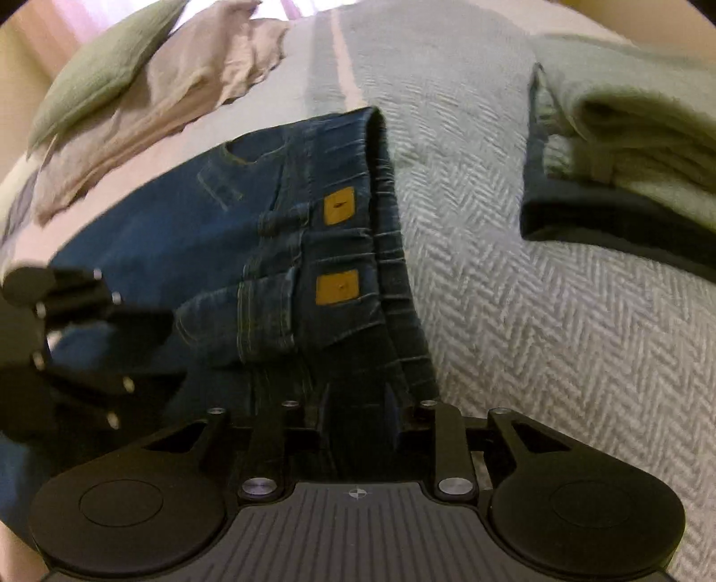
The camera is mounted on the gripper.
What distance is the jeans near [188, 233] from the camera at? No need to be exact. About 26 cm.
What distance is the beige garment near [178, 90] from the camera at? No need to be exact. About 44 cm.
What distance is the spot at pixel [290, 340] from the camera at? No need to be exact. About 17 cm.
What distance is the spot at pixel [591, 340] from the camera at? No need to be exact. About 13 cm.
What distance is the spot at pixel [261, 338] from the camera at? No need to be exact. About 18 cm.
